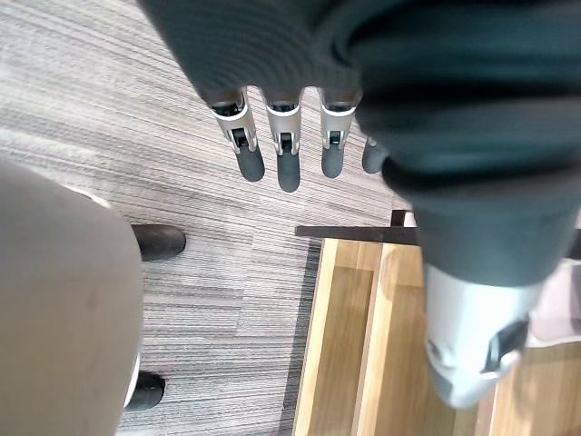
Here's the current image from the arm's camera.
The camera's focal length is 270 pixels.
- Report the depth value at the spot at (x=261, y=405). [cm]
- 62 centimeters
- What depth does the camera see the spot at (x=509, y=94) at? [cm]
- 4 centimeters
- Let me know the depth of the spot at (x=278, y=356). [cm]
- 63 centimeters
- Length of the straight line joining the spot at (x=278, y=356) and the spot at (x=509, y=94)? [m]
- 0.68 meters
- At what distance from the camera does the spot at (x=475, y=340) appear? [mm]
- 68 millimeters
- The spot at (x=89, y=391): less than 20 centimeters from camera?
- yes
